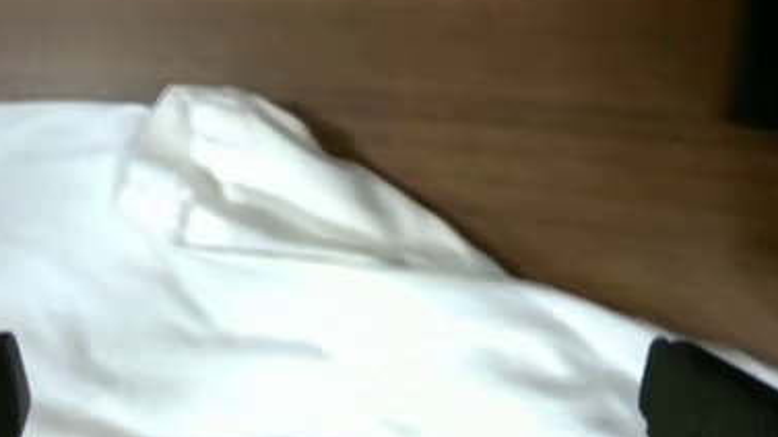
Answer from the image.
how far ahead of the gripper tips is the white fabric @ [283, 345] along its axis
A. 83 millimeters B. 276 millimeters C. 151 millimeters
C.
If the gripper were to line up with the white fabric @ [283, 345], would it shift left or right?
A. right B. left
B.
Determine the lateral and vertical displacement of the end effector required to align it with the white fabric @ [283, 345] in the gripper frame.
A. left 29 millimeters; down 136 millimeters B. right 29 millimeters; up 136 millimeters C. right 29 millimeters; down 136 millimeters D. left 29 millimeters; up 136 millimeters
A.
